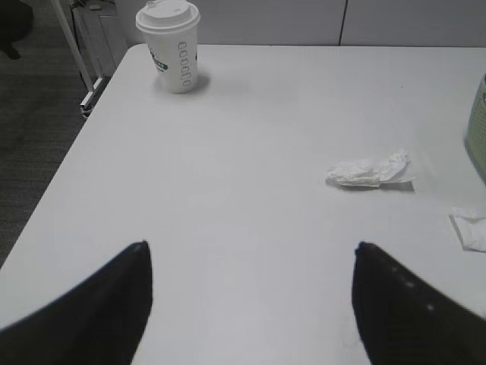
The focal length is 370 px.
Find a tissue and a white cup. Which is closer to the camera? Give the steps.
Tissue: pixel (361, 172), depth ~ 44.1 cm
White cup: pixel (168, 22), depth ~ 49.5 cm
Compare the depths: 44.1 < 49.5
Closer to the camera: tissue
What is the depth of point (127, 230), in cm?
41.6
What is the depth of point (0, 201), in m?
1.313
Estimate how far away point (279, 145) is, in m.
0.505
